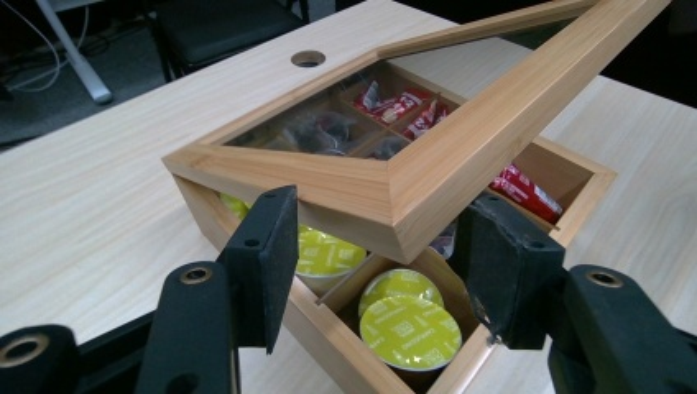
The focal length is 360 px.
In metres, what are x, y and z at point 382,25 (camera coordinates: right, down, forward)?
(0.054, -0.279, 0.577)

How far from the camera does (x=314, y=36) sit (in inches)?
21.81

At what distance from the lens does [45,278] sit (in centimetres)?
28.3

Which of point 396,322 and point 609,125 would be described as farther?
point 609,125

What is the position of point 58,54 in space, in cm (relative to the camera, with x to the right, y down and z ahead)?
(-144.2, -70.7, 175.9)

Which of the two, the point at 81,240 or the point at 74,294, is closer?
the point at 74,294

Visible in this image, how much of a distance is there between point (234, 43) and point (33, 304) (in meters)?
0.895

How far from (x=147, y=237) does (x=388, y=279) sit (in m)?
0.218

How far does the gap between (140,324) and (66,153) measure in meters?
0.418

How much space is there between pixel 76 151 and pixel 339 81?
295 millimetres

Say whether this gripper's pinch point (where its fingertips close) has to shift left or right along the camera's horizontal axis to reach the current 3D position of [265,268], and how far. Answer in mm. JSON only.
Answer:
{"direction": "left", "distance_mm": 26}

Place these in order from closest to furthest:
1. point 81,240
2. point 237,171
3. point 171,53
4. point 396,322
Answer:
point 237,171
point 396,322
point 81,240
point 171,53

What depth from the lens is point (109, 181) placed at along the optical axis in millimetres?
352

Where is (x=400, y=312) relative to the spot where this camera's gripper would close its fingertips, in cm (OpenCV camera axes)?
(2.0, 5.8, 8.8)

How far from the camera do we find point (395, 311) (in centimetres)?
20.3

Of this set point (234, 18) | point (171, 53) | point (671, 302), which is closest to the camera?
point (671, 302)

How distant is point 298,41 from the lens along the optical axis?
54.4cm

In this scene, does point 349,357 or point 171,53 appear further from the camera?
point 171,53

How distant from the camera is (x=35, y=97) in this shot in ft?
5.087

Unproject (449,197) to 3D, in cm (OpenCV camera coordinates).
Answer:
(2.5, 0.0, 8.9)

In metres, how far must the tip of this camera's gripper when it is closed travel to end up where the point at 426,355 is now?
0.099

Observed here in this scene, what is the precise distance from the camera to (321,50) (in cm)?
52.6

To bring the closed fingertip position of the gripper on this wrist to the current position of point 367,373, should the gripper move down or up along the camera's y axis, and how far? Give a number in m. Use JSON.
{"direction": "down", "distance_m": 0.077}

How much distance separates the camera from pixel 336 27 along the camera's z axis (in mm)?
576

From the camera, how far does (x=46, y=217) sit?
0.323m

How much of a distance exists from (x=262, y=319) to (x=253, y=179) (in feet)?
0.286

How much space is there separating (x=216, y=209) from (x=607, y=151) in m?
0.396
